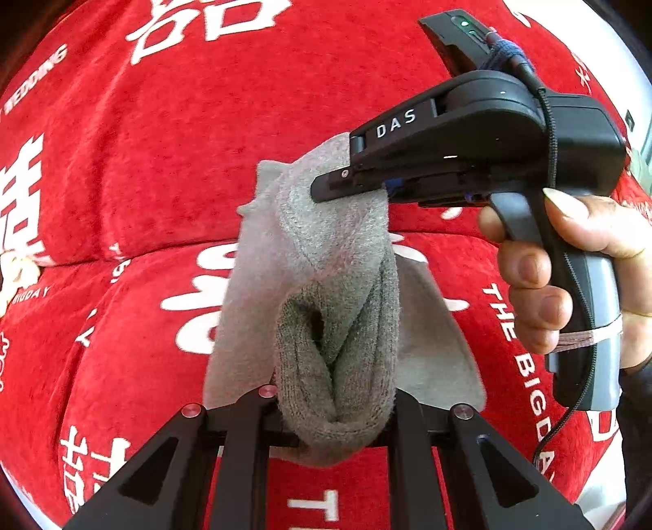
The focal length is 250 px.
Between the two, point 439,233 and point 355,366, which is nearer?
point 355,366

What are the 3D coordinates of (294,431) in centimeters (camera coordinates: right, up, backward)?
(-1.1, -4.8, -6.8)

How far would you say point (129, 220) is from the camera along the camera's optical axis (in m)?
0.278

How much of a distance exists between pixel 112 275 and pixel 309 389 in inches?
17.90

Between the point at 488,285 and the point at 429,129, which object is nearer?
the point at 429,129

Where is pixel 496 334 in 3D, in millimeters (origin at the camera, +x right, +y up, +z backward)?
(212, -71, -260)

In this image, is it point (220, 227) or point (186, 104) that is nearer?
point (186, 104)

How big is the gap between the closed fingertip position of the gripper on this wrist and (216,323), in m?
0.177

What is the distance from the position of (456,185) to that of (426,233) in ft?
0.989

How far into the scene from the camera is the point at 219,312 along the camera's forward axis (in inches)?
10.56

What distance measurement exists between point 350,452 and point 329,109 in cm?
30.3

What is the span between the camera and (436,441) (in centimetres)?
6.5

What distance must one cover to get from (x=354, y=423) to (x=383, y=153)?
0.106 m

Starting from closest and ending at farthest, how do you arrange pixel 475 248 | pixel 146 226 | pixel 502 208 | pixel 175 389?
pixel 502 208 → pixel 175 389 → pixel 146 226 → pixel 475 248

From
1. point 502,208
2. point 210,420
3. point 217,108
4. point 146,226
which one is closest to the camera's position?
point 210,420

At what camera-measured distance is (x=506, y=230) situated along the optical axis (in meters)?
0.089

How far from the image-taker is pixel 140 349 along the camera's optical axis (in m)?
0.221

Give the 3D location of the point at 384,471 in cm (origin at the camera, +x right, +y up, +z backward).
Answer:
(4.5, -15.8, -15.7)

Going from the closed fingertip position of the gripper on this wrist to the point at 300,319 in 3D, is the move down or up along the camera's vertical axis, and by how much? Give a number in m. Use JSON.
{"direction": "up", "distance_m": 0.019}

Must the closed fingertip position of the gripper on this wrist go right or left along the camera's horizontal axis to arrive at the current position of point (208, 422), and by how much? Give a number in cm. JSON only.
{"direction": "left", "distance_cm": 4.0}

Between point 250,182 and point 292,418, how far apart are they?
0.904ft

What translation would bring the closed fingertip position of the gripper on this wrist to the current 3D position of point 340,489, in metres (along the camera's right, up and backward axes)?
(0.010, -0.132, -0.016)

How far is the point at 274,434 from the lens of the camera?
68 mm

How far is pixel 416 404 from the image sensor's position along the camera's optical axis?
0.074 m

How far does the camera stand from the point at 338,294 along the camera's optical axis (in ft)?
0.319

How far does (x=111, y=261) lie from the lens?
336mm

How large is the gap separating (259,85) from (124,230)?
0.288 metres
